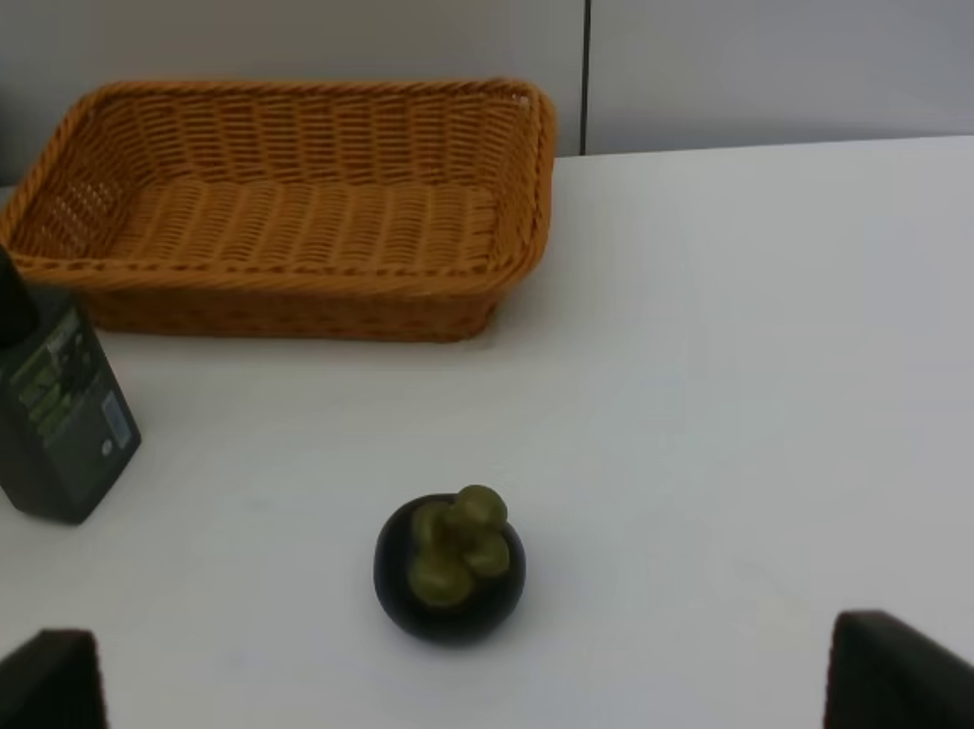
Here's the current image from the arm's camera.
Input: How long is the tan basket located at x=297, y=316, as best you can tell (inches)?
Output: 12.6 inches.
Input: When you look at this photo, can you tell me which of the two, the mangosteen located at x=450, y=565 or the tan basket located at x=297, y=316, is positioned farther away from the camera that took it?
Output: The tan basket.
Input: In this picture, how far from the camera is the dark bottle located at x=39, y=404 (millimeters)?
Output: 445 millimeters.
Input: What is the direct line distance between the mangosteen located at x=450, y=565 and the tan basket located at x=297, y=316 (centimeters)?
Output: 20.8 centimeters.
